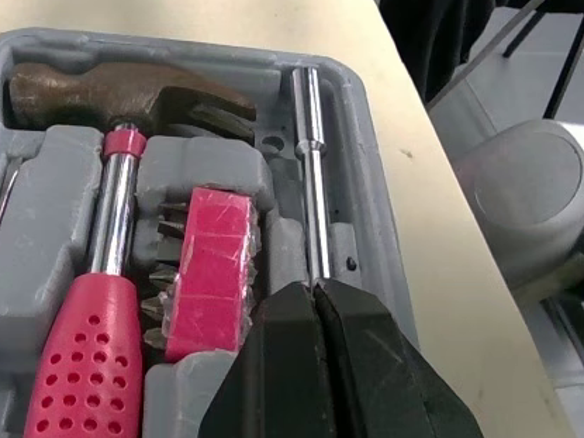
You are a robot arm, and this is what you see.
estimated 3D distance, the pink bit holder at x=211, y=265 to the steel-shafted driver at x=313, y=188 = 0.039 m.
true distance the hammer at x=99, y=330 to the point at x=534, y=426 = 0.114 m.
depth order the point at x=489, y=266 vs the pink bit holder at x=211, y=265 - farther = The point at x=489, y=266.
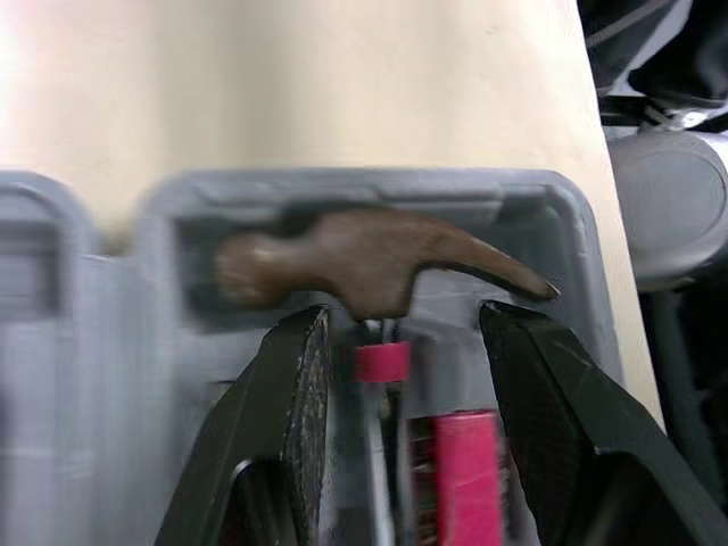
estimated 3D distance, the point at x=67, y=302 to the point at x=123, y=96 = 0.065 m.
true distance the point at x=496, y=69 to the brown-headed hammer at x=365, y=267 = 0.105 m.
depth order the brown-headed hammer at x=365, y=267 vs the point at x=487, y=191 - farther = The point at x=487, y=191.
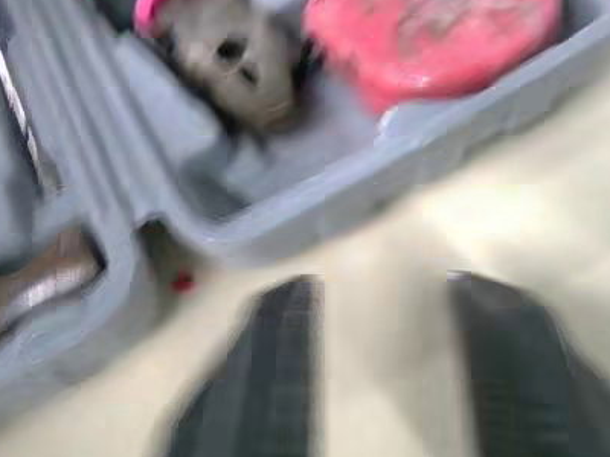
estimated 3D distance, the point at x=327, y=47 to the tape measure at x=432, y=5 = 0.029 m.
true distance the point at x=61, y=136 to the point at x=546, y=0 = 0.128 m.
depth order the point at x=66, y=130 vs the point at x=481, y=297 - farther = The point at x=66, y=130.
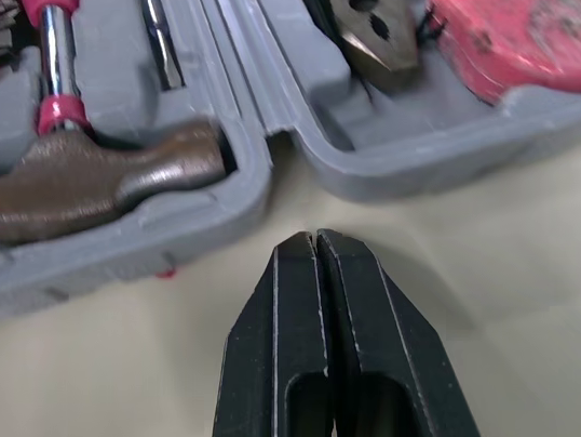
estimated 3D distance, the point at x=11, y=187 to the hammer at x=69, y=188 = 0.013 m.
true distance the point at x=166, y=159 to the point at x=283, y=11 = 0.058 m.
depth order the point at x=283, y=11 vs the hammer at x=69, y=188 - farther = The point at x=283, y=11.
